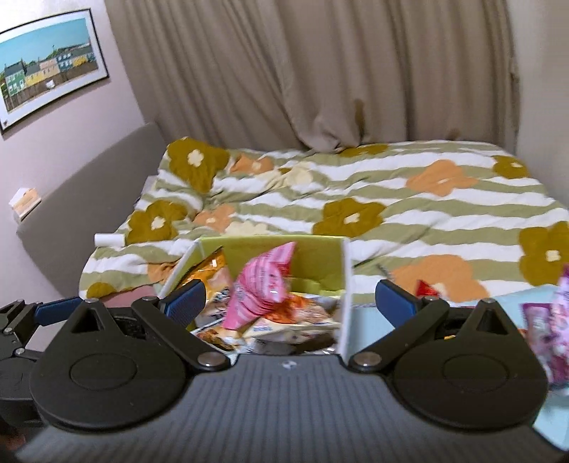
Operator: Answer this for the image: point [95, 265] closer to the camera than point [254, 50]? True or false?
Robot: True
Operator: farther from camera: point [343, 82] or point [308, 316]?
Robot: point [343, 82]
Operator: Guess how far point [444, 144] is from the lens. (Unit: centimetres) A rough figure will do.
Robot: 110
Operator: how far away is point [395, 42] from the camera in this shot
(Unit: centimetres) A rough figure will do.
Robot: 99
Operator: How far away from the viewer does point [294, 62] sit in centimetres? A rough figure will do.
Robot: 108
